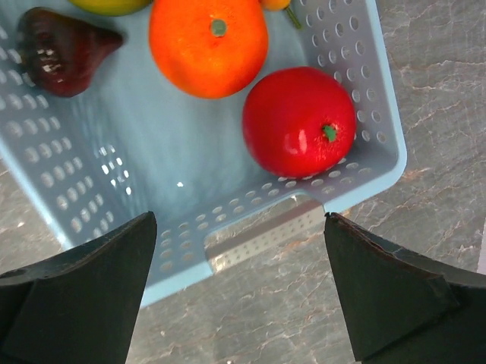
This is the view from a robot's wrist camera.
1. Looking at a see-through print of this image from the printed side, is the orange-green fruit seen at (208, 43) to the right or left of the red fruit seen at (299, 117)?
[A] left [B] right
[A]
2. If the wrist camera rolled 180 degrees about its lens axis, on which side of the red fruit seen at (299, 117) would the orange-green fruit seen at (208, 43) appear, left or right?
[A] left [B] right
[B]
